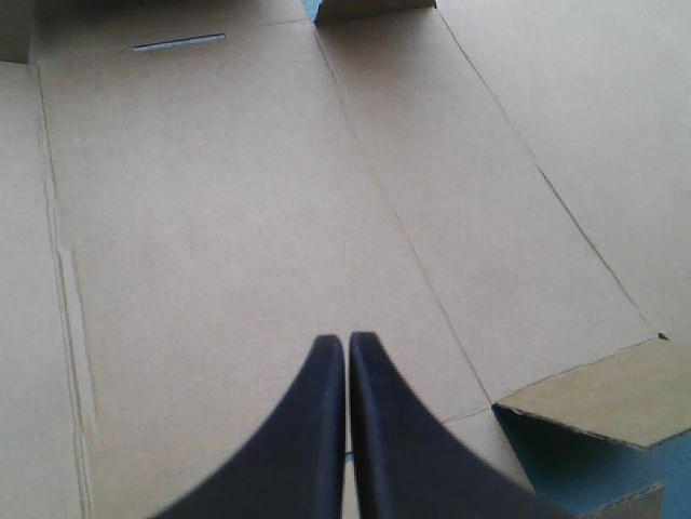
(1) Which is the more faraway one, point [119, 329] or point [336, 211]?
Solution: point [336, 211]
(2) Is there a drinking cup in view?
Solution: No, there isn't one.
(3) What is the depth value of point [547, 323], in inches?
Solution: 11.3
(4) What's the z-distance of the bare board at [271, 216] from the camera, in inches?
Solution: 11.9
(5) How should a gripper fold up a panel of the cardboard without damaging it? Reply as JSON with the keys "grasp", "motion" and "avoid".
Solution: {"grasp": "pinch a free edge of the panel", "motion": "lift slowly so it bends along the existing crease", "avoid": "pressing hard or bending away from the creases"}
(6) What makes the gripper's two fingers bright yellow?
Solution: The gripper's fingers aren't yellow; they are dark, nearly black.
